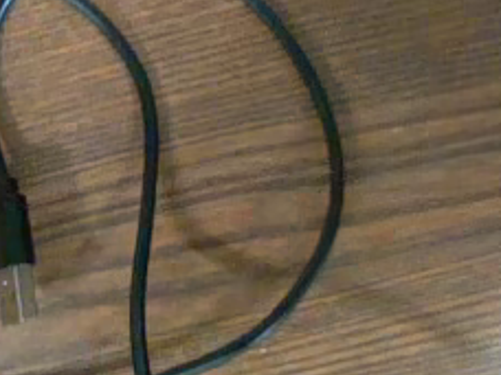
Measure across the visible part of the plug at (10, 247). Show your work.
Real size ≈ 3.6 cm
Edges: (2, 178), (19, 324)
Size in the image = √((19 - 2)² + (324 - 178)²) = 147 px
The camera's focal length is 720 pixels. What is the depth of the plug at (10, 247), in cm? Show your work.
Depth = focal length · real size / size in the image = 720 · 3.6 / 147 = 17.6 cm
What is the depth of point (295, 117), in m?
0.18
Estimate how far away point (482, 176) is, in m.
0.18
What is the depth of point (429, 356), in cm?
17.8
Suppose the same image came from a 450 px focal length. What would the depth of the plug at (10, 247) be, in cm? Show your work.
Depth = focal length · real size / size in the image = 450 · 3.6 / 147 = 11.0 cm
